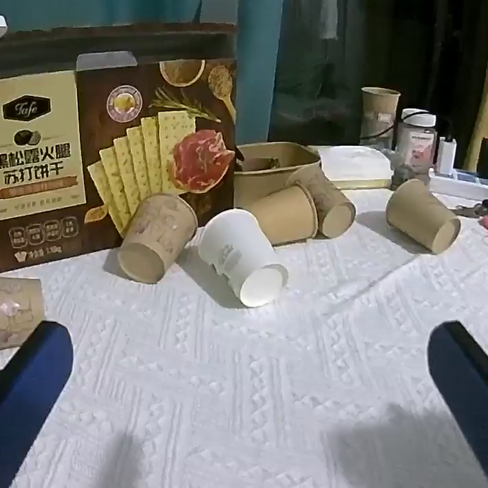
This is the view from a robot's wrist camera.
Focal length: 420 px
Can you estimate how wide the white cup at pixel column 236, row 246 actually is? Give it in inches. That'd be about 2.2 inches.
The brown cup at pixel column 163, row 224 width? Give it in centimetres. 6.1 centimetres or so.
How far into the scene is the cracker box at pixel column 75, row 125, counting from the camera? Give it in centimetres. About 41.5 centimetres.
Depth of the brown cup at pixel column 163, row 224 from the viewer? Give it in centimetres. Maybe 43.7 centimetres.
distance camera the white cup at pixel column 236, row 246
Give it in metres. 0.402 metres.
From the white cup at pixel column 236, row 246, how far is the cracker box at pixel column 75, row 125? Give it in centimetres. About 21.1 centimetres apart.
